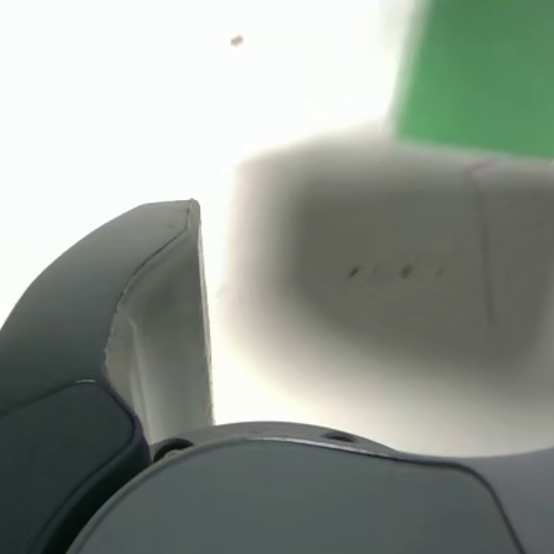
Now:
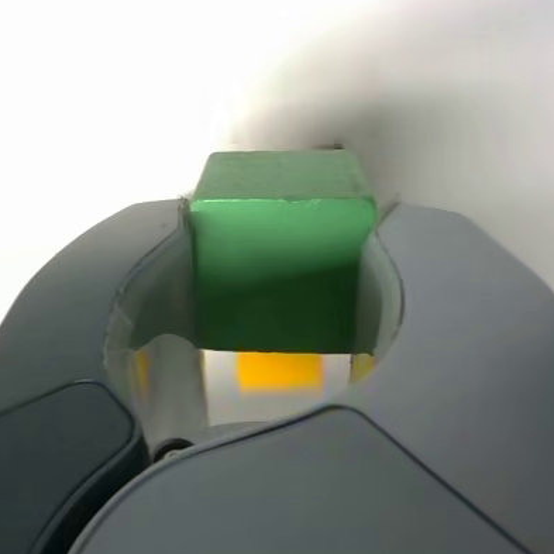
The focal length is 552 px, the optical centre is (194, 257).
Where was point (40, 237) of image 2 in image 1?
out of view
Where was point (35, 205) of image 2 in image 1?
out of view
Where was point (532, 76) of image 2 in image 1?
out of view
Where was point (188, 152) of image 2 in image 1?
out of view
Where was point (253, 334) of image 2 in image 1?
moved
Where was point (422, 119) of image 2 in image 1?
out of view
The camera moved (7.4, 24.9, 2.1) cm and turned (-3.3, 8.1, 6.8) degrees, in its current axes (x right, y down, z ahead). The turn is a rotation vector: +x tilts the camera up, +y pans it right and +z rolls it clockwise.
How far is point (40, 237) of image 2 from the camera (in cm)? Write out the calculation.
In image 1: out of view, so can't triangulate
Estimated depth ~ 33.3 cm
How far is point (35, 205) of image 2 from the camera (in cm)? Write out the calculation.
In image 1: out of view, so can't triangulate
Estimated depth ~ 32.4 cm
